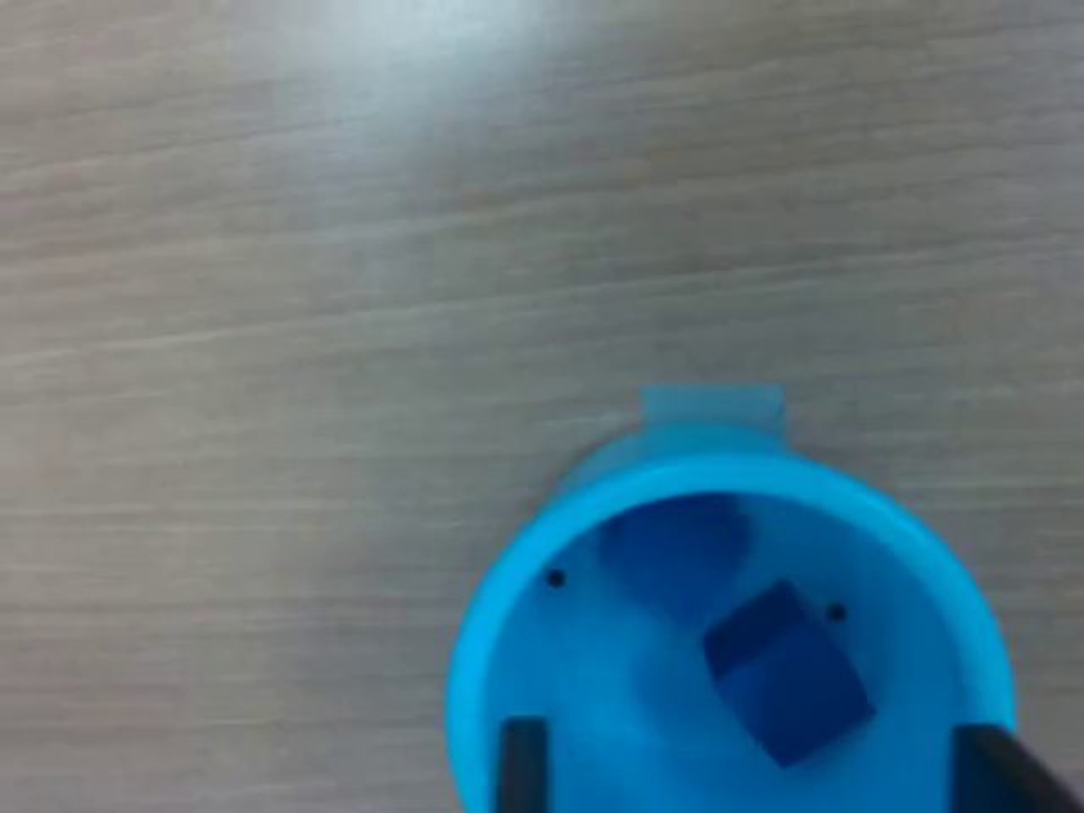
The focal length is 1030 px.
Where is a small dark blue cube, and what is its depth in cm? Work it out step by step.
Position in the image: (785, 678)
Edges: (739, 610), (827, 742)
Size in pixels = sqrt((827 - 739)^2 + (742 - 610)^2) = 159 px
Physical size: about 3.5 cm
Depth = focal length * physical size / size in pixels = 1030 * 3.5 / 159 = 22.7 cm
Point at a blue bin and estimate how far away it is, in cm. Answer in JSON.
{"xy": [581, 636], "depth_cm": 25.6}
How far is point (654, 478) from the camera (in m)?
0.180
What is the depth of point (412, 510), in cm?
26.0
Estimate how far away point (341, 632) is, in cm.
26.7
